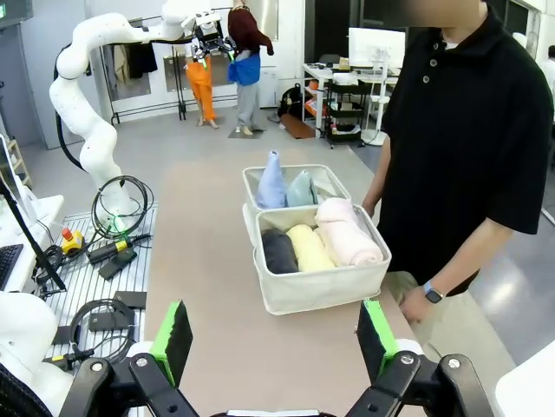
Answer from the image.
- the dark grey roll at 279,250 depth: 74cm
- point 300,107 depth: 386cm
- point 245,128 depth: 364cm
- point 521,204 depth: 47cm
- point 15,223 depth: 106cm
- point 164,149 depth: 343cm
